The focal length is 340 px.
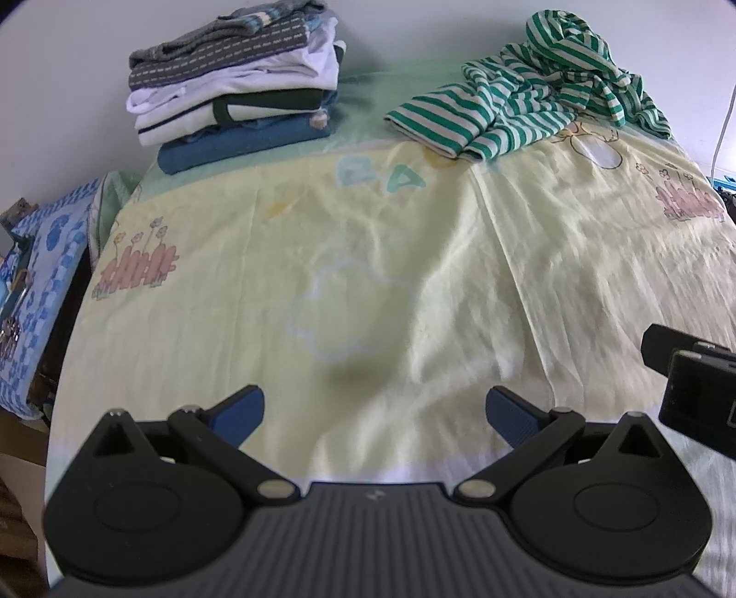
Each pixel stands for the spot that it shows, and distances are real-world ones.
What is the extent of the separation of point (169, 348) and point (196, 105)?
259 mm

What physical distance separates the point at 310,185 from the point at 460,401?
0.237 m

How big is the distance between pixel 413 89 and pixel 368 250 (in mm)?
282

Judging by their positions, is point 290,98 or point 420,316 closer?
point 420,316

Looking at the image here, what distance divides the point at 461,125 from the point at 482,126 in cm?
2.2

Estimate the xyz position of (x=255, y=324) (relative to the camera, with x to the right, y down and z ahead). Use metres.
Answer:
(-0.093, 0.013, 0.242)

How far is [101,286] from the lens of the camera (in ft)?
0.935

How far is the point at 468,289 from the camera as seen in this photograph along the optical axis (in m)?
0.235

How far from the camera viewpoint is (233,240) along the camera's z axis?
0.287 m

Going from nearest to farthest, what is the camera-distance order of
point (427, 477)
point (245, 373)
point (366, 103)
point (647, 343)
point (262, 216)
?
1. point (647, 343)
2. point (427, 477)
3. point (245, 373)
4. point (262, 216)
5. point (366, 103)

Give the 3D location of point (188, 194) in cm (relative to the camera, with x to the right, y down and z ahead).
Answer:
(-21.8, -12.7, 33.0)

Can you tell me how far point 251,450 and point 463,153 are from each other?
0.311 metres

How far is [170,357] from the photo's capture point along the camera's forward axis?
0.767 ft

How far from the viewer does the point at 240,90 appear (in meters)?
0.278

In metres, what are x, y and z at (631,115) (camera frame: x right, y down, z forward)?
(0.355, -0.271, 0.328)

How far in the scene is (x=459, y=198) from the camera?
0.896 ft

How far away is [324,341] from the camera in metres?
0.229

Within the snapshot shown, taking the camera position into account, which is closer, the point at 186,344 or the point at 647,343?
the point at 647,343

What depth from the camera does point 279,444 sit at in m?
0.195

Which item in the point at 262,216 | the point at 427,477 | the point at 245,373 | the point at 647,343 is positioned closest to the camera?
the point at 647,343

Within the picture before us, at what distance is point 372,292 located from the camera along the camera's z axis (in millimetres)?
243

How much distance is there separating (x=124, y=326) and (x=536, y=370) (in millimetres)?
343

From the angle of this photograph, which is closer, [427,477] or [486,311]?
[427,477]
